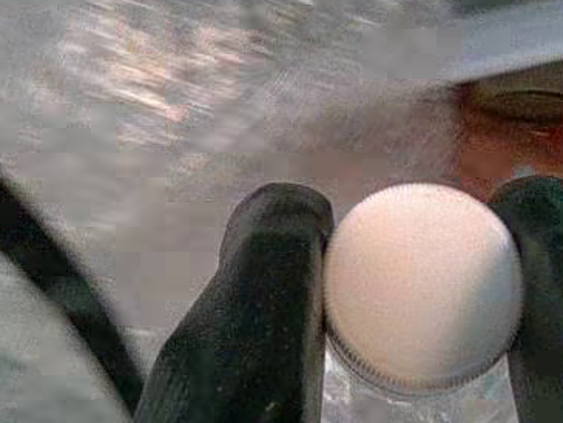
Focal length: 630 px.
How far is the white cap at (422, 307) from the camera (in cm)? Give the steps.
Physical size ≈ 2.8 cm
Endpoints: (422, 184), (422, 391)
Apparent size = 391 - 184 = 207 px
Distance from the camera = focal length · physical size / apparent size = 630 · 2.8 / 207 = 8.5 cm
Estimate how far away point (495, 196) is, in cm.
9.8
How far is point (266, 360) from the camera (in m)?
0.061
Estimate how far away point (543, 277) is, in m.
0.077
